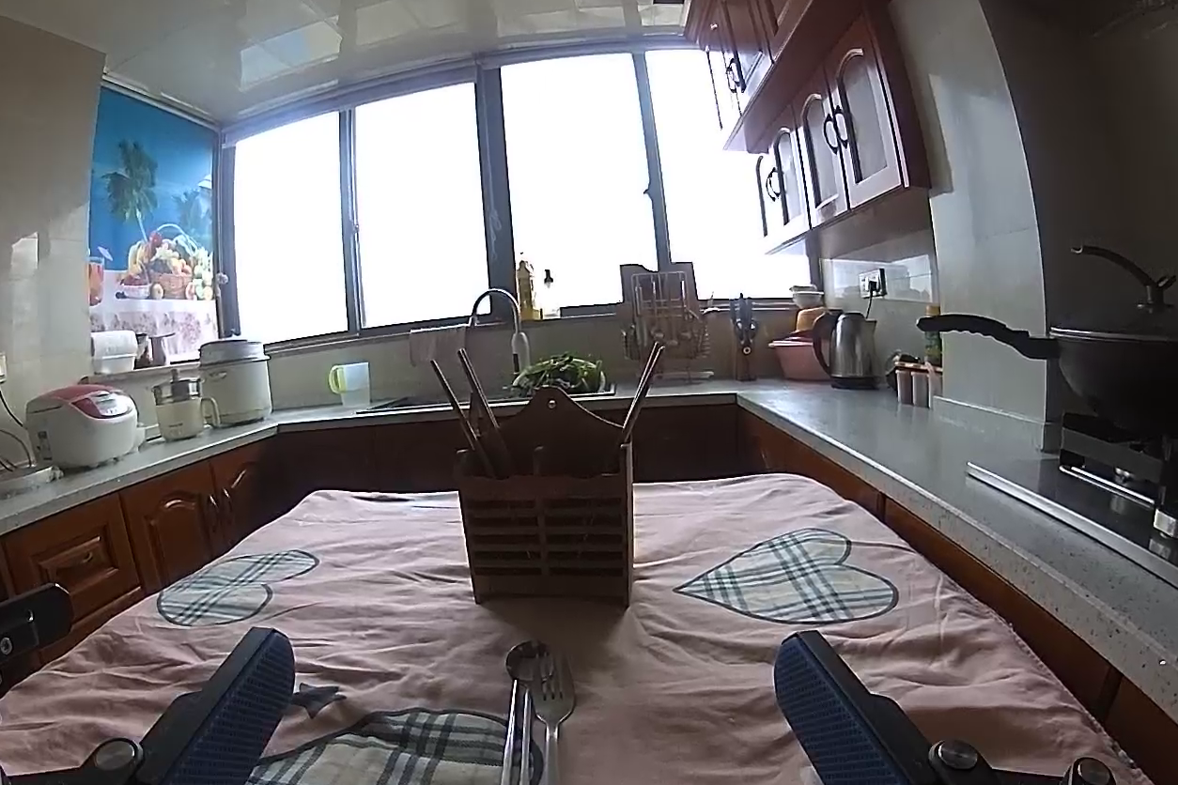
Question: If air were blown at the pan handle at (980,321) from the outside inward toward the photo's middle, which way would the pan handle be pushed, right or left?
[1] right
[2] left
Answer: [2] left

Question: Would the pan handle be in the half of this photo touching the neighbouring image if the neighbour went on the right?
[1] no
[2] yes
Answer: [2] yes

